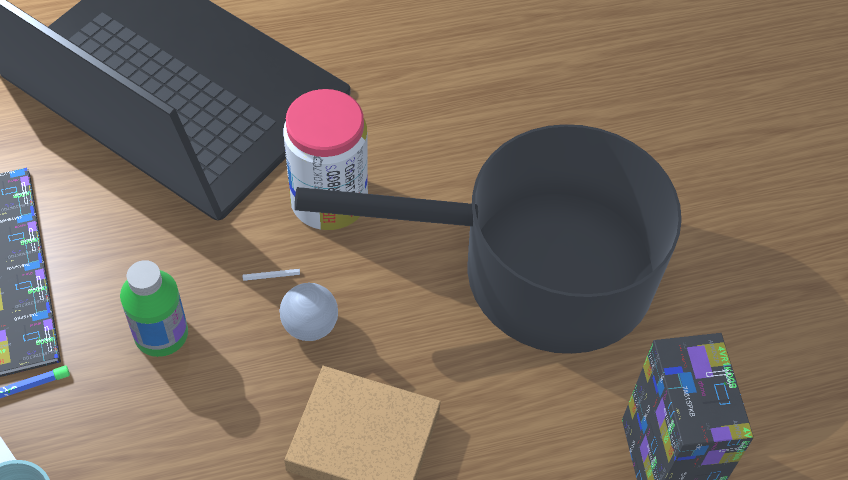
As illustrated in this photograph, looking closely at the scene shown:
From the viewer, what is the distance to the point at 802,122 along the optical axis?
1377 mm

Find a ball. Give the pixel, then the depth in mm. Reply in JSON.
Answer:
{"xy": [308, 311], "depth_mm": 1159}

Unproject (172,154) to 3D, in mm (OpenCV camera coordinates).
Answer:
(-243, -83, 1178)

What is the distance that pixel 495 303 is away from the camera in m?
1.186

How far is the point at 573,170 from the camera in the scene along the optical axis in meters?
1.271

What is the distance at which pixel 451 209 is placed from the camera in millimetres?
1151

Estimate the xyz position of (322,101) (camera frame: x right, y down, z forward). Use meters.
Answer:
(-0.099, -0.135, 1.189)

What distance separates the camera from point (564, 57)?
1418 millimetres

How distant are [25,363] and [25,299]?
7.2 cm

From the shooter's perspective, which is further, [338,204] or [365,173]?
[365,173]

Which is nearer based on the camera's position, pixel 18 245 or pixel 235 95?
pixel 18 245

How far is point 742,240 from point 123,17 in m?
0.742

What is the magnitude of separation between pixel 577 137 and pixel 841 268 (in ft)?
1.028

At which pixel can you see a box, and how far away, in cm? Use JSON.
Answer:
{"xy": [361, 430], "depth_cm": 112.2}

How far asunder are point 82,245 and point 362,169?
0.302 m

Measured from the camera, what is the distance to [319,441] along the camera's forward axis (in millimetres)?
1115

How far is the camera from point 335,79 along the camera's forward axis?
1.373 meters

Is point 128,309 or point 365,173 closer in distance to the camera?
point 128,309

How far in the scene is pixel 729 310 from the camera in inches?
48.73
